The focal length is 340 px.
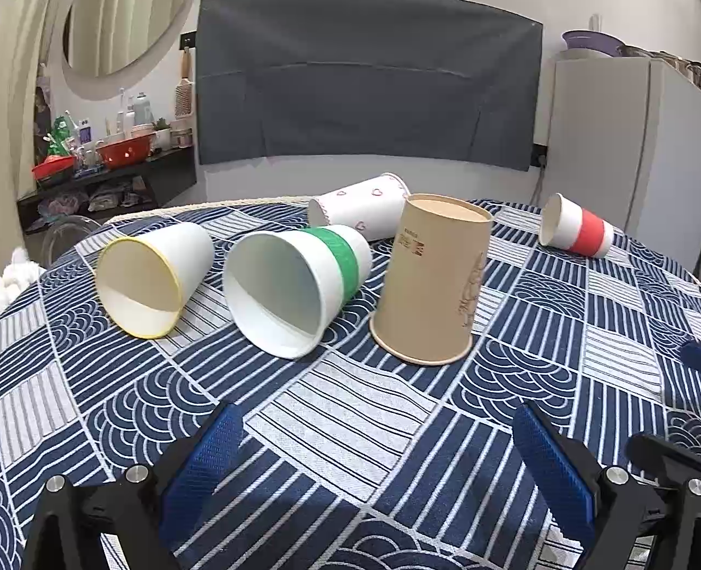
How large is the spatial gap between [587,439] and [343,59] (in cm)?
107.4

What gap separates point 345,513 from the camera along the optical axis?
111 mm

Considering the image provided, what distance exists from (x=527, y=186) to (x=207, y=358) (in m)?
1.232

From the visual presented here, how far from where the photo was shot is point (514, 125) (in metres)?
0.974

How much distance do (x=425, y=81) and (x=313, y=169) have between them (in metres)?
0.460

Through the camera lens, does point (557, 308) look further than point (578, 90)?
No

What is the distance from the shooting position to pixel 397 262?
0.182 metres

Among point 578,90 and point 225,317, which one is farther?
point 578,90

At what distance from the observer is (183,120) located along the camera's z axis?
2.977ft

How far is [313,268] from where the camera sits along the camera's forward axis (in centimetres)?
17.0

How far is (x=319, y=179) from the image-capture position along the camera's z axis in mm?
1046

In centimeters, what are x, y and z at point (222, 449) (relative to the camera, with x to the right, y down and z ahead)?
(-4.2, 5.1, 9.2)

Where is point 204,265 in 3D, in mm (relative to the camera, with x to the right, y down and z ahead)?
(-115, -16, 247)

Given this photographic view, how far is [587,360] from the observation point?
0.190 metres

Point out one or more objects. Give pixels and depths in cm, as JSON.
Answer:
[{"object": "heart-print cup", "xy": [361, 208], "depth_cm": 31.3}, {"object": "green-banded cup", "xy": [295, 287], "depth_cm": 22.3}, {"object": "round table", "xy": [322, 500], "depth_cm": 11.6}, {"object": "tan paper cup", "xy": [434, 282], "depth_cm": 17.1}, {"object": "fridge", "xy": [633, 140], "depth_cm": 59.6}, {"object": "yellow-rimmed white cup", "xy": [151, 282], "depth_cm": 21.0}]

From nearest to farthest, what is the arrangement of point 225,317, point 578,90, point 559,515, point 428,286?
point 559,515, point 428,286, point 225,317, point 578,90

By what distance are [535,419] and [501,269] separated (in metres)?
0.251

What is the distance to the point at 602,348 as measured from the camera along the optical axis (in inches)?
7.91
